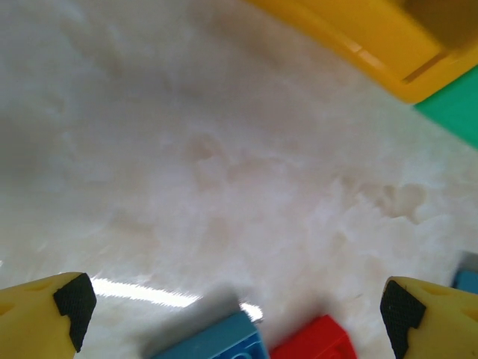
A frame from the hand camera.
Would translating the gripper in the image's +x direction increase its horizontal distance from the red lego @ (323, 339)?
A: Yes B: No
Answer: B
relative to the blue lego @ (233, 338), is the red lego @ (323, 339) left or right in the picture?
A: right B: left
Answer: A
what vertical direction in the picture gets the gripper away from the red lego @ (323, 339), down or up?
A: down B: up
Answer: B
